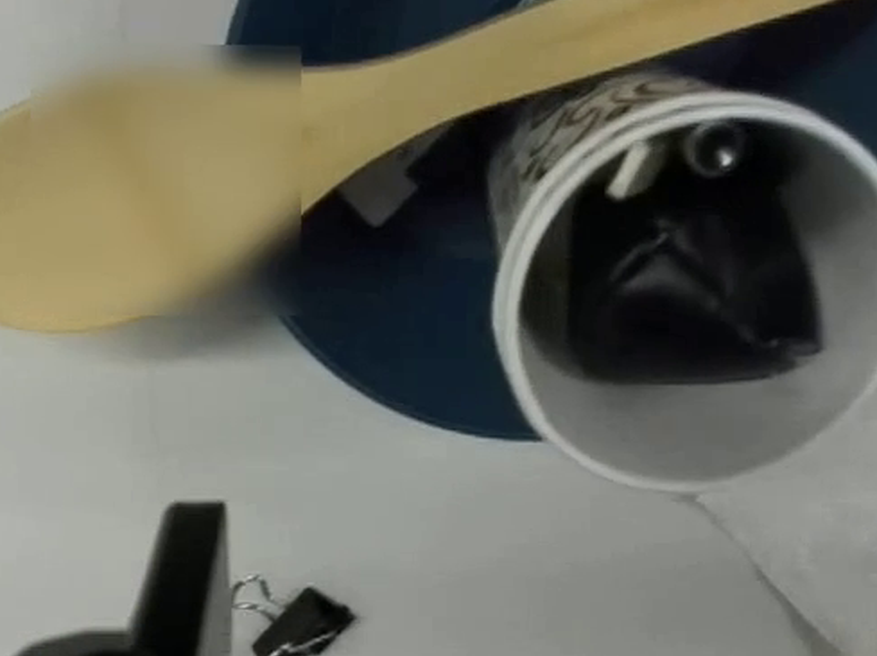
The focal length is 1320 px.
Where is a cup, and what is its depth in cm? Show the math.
Pixel: (662, 438)
Edges: (695, 79), (706, 486)
Span in the image = √((706 - 695)² + (486 - 79)²) = 407 px
Actual span ≈ 9.2 cm
Depth = focal length × actual span / span in the image = 1320 × 9.2 / 407 = 29.8 cm
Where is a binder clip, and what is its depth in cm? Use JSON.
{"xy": [311, 617], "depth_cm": 46.6}
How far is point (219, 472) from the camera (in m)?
0.440
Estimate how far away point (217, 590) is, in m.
0.139
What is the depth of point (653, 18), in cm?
30.8
